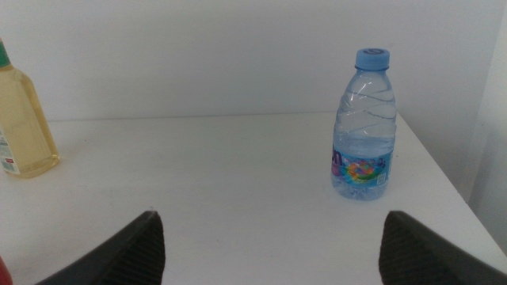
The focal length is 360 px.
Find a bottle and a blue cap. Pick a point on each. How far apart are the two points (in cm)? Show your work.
Bottle: pixel (365, 123), depth ≈ 36.3 cm
Blue cap: pixel (372, 58), depth ≈ 33.3 cm
Gap across the image ≈ 5.9 cm
Depth gap = 36.3 - 33.3 = 3.0 cm
Total distance = √(gap across the image² + depth gap²) = √(5.9² + 3.0²) = 6.6 cm
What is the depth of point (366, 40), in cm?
58.1
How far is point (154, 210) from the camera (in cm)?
41.5
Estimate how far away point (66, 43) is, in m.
0.604
